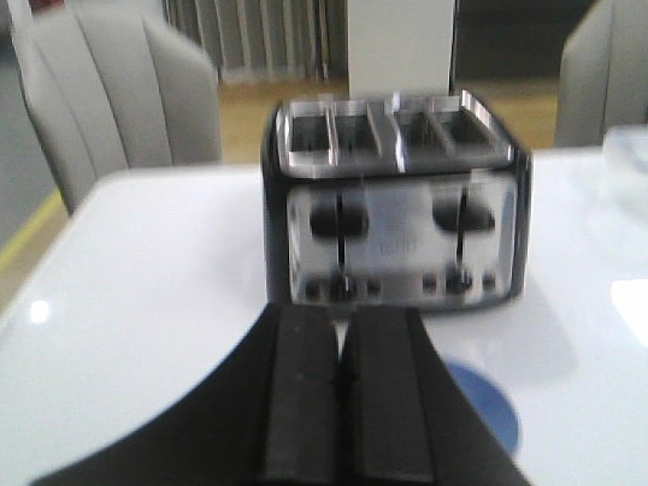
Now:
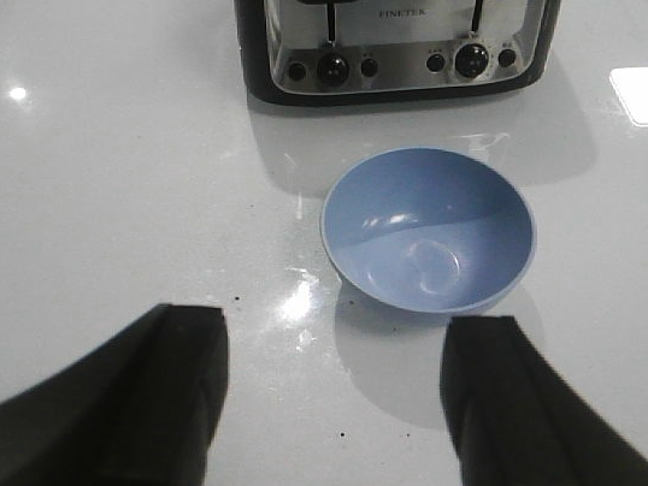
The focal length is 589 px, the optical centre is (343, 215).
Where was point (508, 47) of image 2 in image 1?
[489, 272]
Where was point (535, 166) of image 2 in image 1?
[524, 375]
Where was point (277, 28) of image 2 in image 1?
[298, 259]
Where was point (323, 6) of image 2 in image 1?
[335, 242]
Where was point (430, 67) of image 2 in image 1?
[425, 288]
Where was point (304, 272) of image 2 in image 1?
hidden
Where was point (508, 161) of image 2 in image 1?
[500, 371]
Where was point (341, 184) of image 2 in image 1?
hidden
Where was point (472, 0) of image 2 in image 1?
[455, 237]
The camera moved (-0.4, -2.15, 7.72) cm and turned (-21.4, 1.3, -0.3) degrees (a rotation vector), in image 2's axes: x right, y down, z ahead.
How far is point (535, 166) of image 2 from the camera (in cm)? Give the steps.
Same point in image 1: (524, 375)
Lens distortion: small
Corrected for the turn = (524, 375) rotated by (21.4, -1.3, 0.3) degrees = (504, 152)
Disparity in x = 504 − 535 = -31 px
Pixels from centre = 504 − 343 = 161 px
Depth = (focal length × move right − pixels from centre × move ahead) ÷ disparity = (589 × (-0.4) − 161 × 7.72) ÷ (-31) = (-235.6 − 1242.92) ÷ (-31) = -1478.52 ÷ (-31) = 47.7 cm
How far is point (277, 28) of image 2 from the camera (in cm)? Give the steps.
Same point in image 1: (298, 259)
Lens distortion: small
Corrected for the turn = (298, 259) rotated by (21.4, -1.3, 0.3) degrees = (282, 33)
Disparity in x = 282 − 277 = 5 px, too small to triangulate
Estimated depth ≈ 45.7 cm
